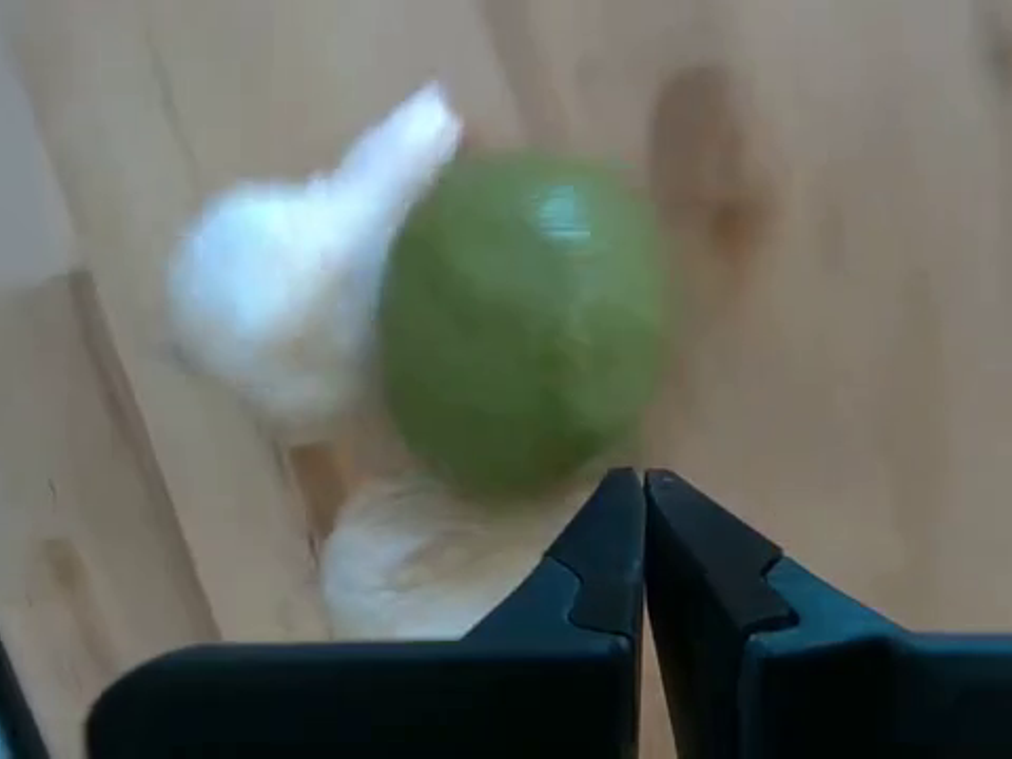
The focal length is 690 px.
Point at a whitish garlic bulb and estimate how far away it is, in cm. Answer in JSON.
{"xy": [281, 256], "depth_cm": 12.6}
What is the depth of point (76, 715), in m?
0.22
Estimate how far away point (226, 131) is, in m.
0.15
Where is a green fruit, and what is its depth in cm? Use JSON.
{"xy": [523, 296], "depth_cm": 10.9}
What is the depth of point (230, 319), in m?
0.12
